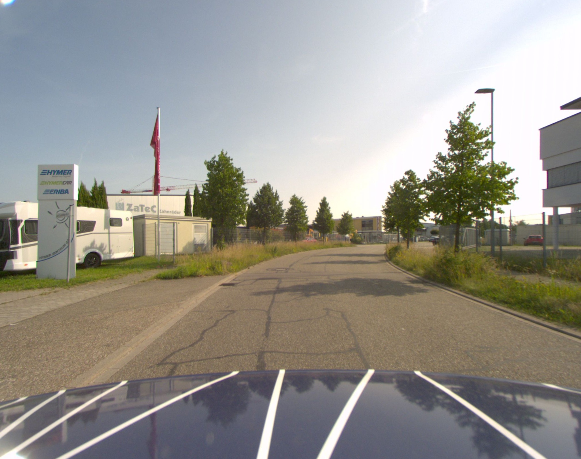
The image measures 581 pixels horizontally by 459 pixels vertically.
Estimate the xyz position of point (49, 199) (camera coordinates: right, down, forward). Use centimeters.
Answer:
(-824, -102, 879)

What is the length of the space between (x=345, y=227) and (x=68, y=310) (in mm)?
37344

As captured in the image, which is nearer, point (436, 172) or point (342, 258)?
point (436, 172)

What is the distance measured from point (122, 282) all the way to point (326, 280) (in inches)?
286

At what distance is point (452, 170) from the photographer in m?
9.07

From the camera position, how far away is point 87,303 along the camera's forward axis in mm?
6103

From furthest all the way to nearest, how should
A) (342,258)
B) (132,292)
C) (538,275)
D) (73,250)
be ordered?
(342,258), (538,275), (73,250), (132,292)

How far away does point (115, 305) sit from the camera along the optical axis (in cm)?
606

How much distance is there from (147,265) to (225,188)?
562 centimetres

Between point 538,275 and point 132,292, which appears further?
point 538,275

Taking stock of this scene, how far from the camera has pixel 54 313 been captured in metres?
5.36

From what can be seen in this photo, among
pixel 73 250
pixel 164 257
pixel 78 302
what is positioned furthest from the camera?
pixel 164 257

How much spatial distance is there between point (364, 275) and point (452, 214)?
4.25 meters

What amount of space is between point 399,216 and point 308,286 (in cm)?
935

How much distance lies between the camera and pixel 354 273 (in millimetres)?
11568

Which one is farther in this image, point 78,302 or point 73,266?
point 73,266

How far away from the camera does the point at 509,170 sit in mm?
8169

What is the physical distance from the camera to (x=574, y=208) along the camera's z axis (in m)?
20.7

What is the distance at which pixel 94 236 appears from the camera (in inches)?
460

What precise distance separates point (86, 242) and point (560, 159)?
106 ft

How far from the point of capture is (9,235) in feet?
28.4

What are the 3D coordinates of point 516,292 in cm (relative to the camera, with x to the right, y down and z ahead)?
(522, 147, 621)

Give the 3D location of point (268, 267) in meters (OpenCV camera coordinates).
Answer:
(-1.18, 2.00, 13.53)
